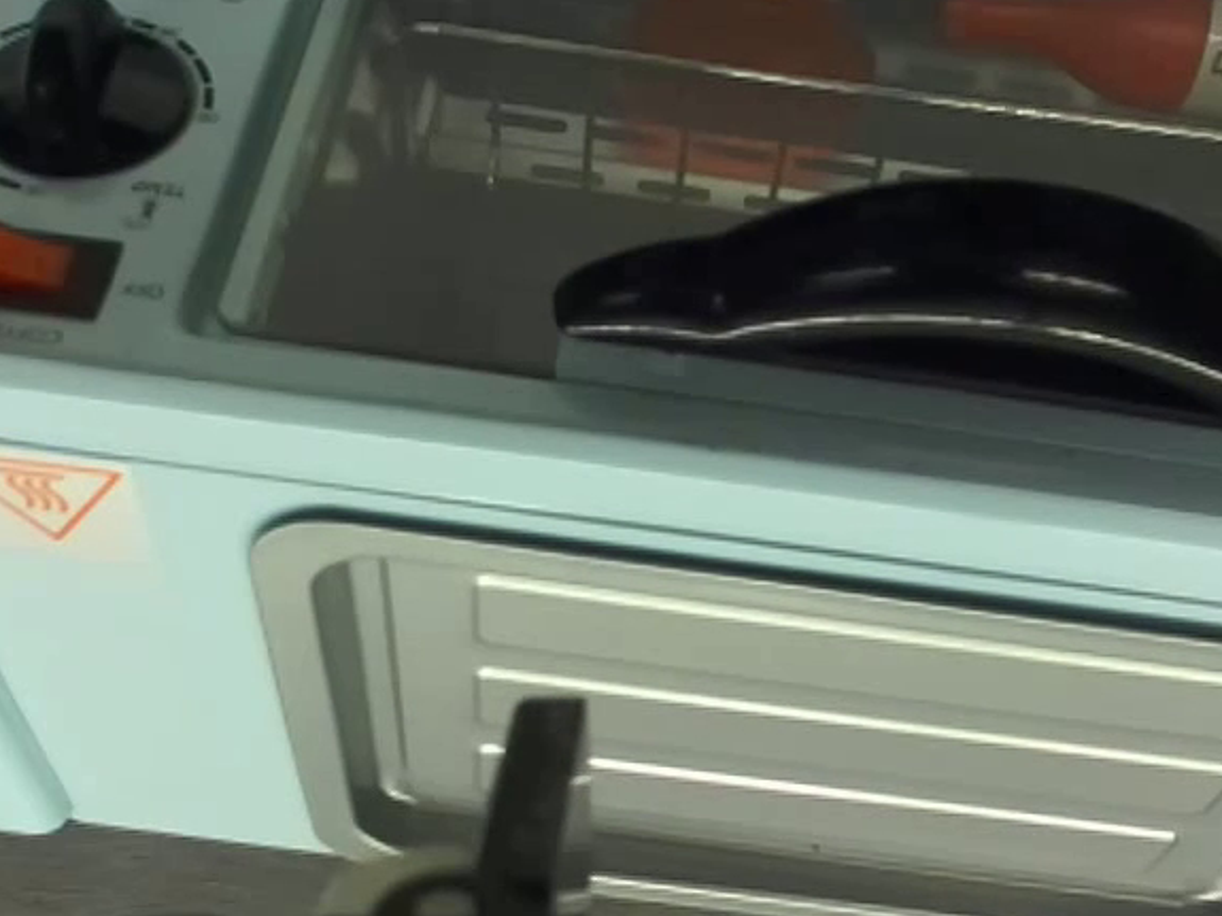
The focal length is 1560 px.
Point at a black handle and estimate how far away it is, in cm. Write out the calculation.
Pixel: (1019, 287)
Opposite edges: (989, 387), (1019, 181)
Span in pixels = √((1019 − 989)² + (387 − 181)²) = 208 px
Actual span ≈ 3.1 cm
Distance from the camera = focal length × actual span ÷ span in pixels = 1560 × 3.1 ÷ 208 = 23.2 cm
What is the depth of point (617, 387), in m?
0.243
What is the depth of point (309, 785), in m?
0.328
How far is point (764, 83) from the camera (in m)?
0.303
